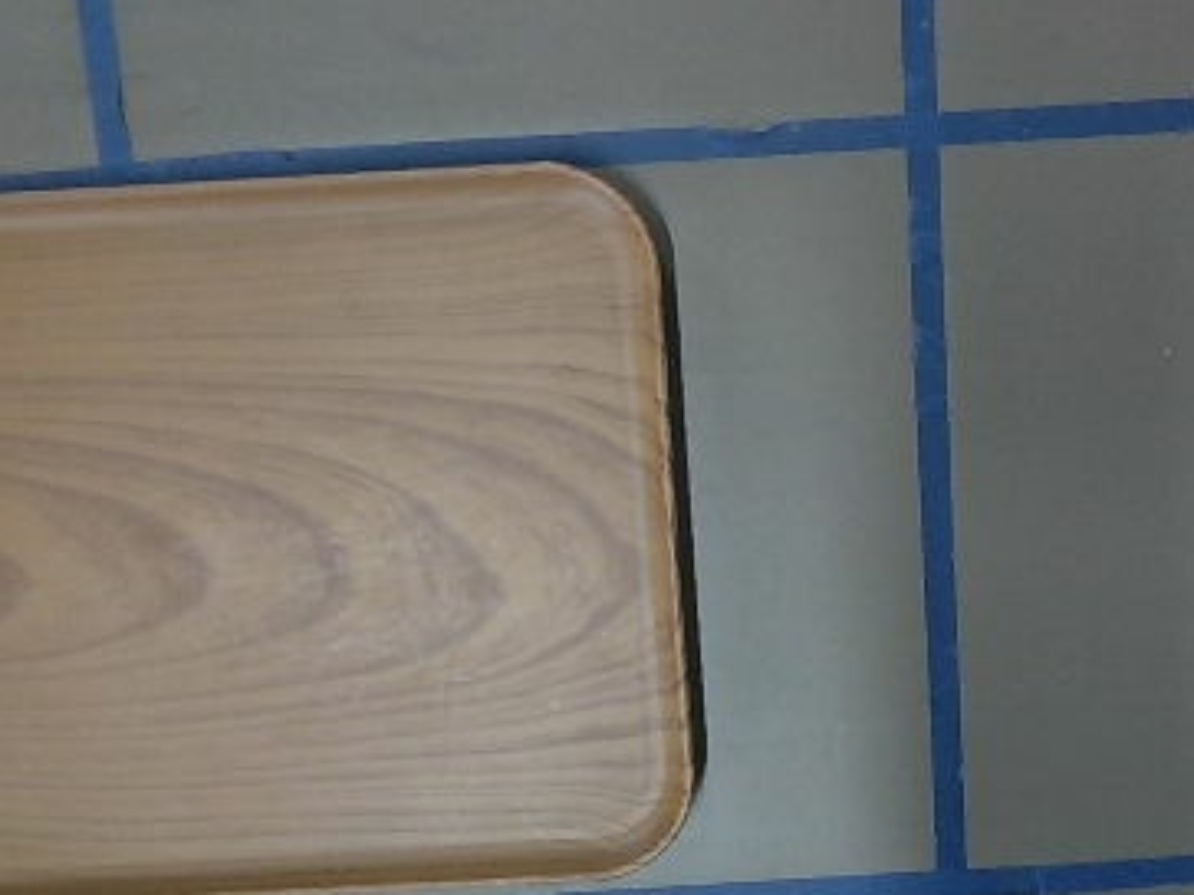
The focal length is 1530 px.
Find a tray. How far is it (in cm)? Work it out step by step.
Location: (205, 541)
Endpoints: (183, 184), (220, 894)
Size in the image = √((220 − 183)² + (894 − 184)²) = 711 px
Actual size ≈ 22.7 cm
Depth = focal length × actual size / size in the image = 1530 × 22.7 / 711 = 48.8 cm
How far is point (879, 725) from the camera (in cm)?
49.3
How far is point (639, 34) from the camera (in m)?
0.457
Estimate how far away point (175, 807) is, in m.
0.495
